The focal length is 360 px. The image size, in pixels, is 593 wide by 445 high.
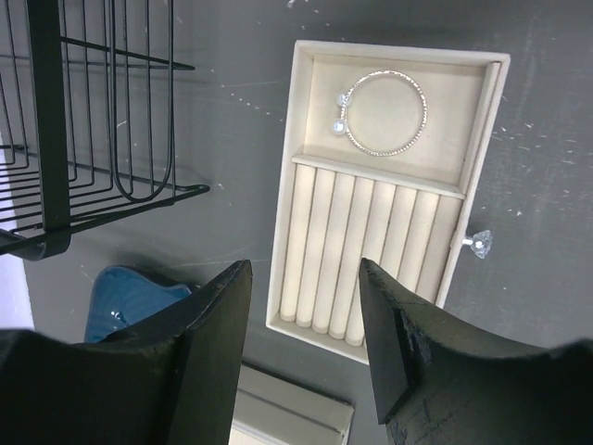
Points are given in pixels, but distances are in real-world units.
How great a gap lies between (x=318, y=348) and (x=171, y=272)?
17.4cm

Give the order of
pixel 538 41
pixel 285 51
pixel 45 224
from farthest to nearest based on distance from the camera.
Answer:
pixel 285 51 → pixel 538 41 → pixel 45 224

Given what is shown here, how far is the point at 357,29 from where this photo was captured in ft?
0.829

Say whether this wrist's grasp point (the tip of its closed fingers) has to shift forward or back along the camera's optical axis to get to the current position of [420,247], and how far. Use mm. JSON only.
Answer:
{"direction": "forward", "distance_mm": 109}

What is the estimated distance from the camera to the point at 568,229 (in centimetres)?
23.2

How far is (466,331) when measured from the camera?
0.254ft

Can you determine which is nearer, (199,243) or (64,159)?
(64,159)

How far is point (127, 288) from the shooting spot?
0.386 metres

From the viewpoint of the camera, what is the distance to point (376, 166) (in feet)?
0.875

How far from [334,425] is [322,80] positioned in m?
0.282

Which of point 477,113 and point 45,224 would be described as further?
point 477,113

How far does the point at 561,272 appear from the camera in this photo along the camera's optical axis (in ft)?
0.786

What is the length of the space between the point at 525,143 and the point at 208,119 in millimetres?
247

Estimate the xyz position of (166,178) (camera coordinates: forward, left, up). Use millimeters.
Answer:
(350, 131, 43)

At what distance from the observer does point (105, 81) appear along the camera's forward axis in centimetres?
35.3

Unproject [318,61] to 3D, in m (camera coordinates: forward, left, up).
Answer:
(0.262, -0.012, 0.117)

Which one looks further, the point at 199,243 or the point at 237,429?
the point at 199,243

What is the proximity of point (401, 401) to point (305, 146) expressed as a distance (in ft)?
0.739

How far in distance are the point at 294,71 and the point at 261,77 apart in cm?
5.2

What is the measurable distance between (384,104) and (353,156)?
0.043m

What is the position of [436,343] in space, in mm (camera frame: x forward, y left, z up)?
(67, -25, -22)

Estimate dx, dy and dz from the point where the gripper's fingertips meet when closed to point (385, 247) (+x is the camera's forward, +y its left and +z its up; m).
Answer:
(0.120, -0.062, 0.001)

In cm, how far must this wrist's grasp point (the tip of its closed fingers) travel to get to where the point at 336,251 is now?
14.0

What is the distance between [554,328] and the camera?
0.821 feet

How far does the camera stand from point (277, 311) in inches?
12.64

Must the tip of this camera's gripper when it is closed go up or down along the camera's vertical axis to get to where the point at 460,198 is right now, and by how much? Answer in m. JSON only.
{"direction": "up", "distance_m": 0.035}

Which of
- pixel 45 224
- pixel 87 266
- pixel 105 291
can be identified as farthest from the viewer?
pixel 87 266
